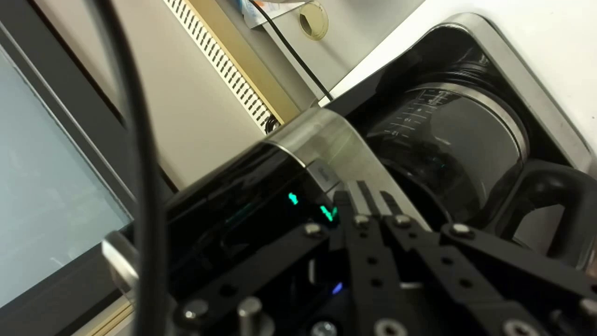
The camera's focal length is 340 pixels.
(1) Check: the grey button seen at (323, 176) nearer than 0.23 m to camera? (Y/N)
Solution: Y.
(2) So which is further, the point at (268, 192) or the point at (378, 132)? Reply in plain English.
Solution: Of the point at (268, 192) and the point at (378, 132), the more distant from the viewpoint is the point at (378, 132).
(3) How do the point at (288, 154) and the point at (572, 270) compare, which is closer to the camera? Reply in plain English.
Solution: Comparing how far the point at (288, 154) and the point at (572, 270) are from the camera, the nearer is the point at (572, 270).
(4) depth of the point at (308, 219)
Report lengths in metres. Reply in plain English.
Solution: The range from the camera to the point at (308, 219) is 0.173 m.
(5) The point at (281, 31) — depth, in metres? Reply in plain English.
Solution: The image puts the point at (281, 31) at a depth of 0.689 m.
